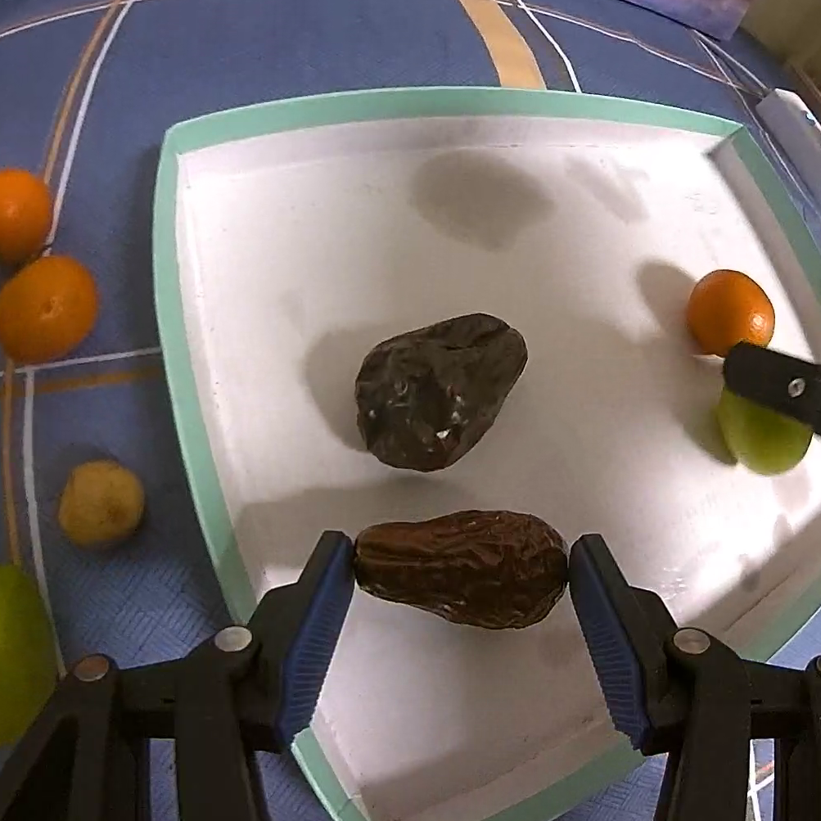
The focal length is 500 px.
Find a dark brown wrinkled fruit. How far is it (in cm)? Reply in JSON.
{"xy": [472, 567], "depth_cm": 10.8}
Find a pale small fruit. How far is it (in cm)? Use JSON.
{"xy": [100, 511], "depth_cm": 10.4}
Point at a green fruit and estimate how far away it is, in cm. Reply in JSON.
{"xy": [768, 441], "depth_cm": 15.9}
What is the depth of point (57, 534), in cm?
11.1
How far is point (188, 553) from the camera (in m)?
0.12
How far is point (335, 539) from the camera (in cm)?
11.0
